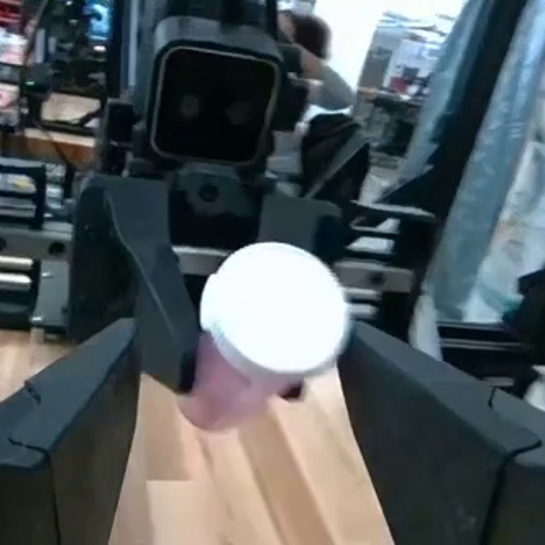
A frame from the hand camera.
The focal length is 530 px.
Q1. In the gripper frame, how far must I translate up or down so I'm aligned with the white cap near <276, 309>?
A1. Just 0.5 inches up.

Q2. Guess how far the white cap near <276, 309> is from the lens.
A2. Looks like 3.9 inches.

